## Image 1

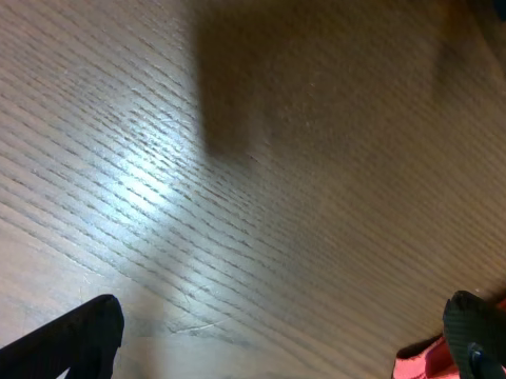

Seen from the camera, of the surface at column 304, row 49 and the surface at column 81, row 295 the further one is the surface at column 81, row 295.
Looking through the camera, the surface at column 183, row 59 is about 13.6 cm away.
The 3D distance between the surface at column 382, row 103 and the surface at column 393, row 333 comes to 13.5 cm.
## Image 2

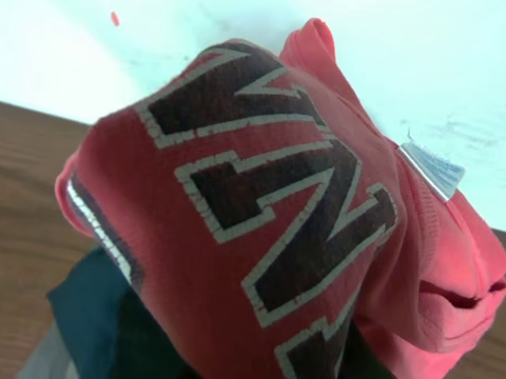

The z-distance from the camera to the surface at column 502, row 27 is 18.7 cm.
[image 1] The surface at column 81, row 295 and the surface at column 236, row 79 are 13.4 cm apart.
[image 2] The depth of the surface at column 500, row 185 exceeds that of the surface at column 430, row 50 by 10.2 cm.
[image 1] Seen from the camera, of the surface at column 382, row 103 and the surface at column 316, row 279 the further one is the surface at column 316, row 279.
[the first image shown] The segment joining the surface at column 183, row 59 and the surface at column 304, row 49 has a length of 4.7 cm.
